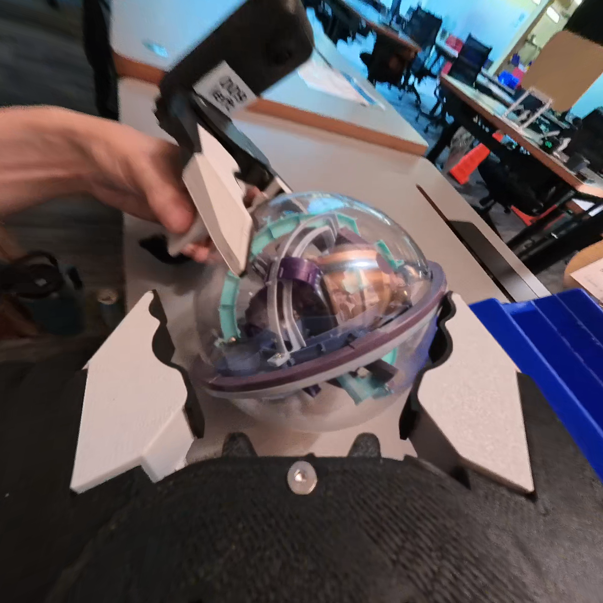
How far is the spot at (x=455, y=142) from me, looking through this camera? (in centimeters) Digits only.
222.8
Let me know the depth of the spot at (x=193, y=179). (in centimeters) Digits only.
12.1
The spot at (x=382, y=28) is how far from the camera? (in centimeters) Digits only.
232.2
